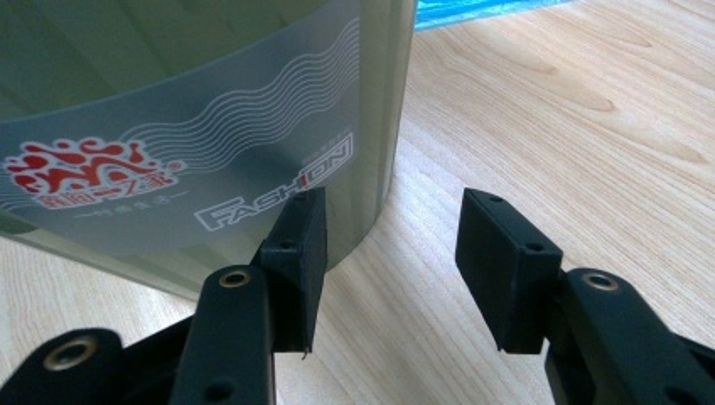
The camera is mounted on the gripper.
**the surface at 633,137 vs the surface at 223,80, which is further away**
the surface at 633,137

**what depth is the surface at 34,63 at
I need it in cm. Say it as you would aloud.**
five centimetres

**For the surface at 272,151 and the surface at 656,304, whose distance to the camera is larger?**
the surface at 656,304

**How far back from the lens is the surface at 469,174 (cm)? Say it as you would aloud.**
twenty centimetres

